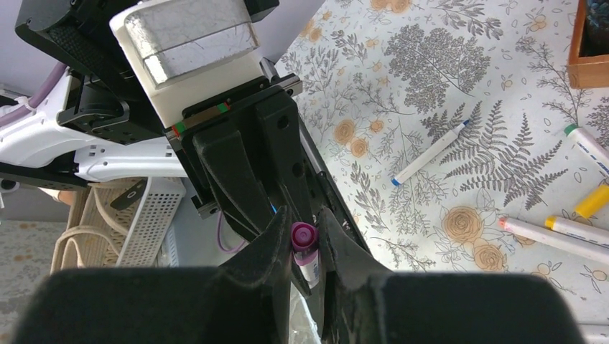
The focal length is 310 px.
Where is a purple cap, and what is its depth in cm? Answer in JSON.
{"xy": [305, 236], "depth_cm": 12.9}
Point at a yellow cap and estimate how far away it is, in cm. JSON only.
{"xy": [590, 201], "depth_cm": 26.1}
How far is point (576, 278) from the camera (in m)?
0.264
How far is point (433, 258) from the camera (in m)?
0.348
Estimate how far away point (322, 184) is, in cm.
48.1
